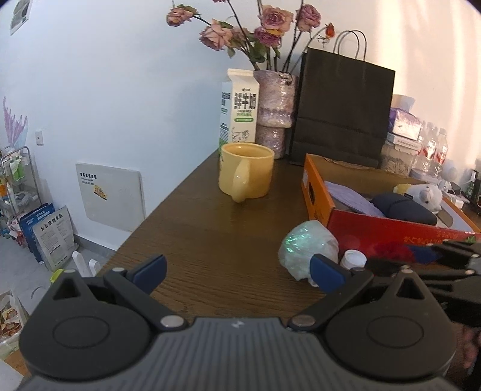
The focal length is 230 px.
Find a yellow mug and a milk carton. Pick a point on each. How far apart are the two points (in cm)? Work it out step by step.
Yellow mug: pixel (245, 174), depth ≈ 33.5 cm
Milk carton: pixel (240, 111), depth ≈ 51.4 cm
Gap in the image plane ≈ 17.6 cm
Depth gap = 51.4 - 33.5 = 17.9 cm
Total distance = √(gap in the image plane² + depth gap²) = √(17.6² + 17.9²) = 25.1 cm
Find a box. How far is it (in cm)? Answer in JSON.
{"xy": [376, 235], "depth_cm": 24.2}
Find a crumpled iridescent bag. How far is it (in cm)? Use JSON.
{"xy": [307, 250], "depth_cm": 20.8}
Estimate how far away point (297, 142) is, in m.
0.578
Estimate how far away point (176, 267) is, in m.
0.239
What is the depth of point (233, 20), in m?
0.534
